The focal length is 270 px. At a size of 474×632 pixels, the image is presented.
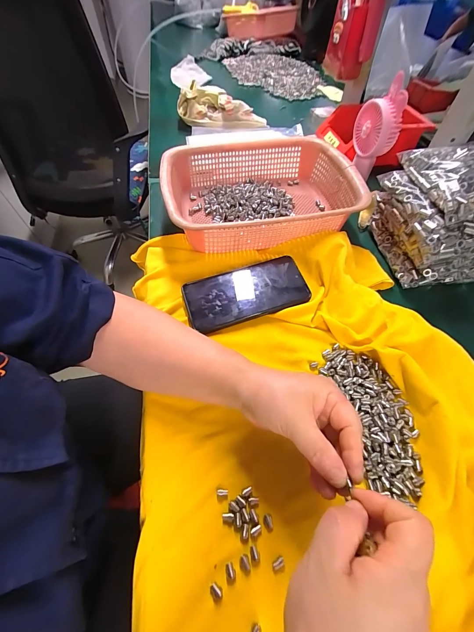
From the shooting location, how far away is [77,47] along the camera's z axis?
26.36 inches

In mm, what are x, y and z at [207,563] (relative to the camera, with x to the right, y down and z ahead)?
(-25, 205, 224)

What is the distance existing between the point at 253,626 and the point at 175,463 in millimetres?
131

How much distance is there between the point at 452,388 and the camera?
308 mm

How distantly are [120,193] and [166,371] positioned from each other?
0.969 meters

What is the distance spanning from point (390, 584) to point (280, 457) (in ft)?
0.437

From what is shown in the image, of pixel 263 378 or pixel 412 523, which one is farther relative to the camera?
pixel 263 378

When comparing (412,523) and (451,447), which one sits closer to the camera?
(412,523)

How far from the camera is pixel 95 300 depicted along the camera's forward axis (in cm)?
26.2

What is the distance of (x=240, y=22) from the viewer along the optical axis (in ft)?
3.193

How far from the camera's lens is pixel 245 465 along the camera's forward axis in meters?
0.264

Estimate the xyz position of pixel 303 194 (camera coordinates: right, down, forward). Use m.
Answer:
(0.120, -0.221, 0.492)

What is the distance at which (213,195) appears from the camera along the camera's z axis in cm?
47.1

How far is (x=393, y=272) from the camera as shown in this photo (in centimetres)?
40.3

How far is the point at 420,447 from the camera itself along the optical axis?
279 millimetres

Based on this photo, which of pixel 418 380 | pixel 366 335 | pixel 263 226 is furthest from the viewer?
pixel 263 226

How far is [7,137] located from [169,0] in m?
1.296

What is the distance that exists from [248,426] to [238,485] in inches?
2.10

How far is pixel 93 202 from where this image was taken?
1001 mm

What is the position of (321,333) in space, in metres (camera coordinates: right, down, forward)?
(0.108, 0.023, 0.347)

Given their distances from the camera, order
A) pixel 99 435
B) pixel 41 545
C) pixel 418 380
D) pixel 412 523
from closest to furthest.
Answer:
1. pixel 412 523
2. pixel 41 545
3. pixel 418 380
4. pixel 99 435

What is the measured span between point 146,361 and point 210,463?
4.60 inches
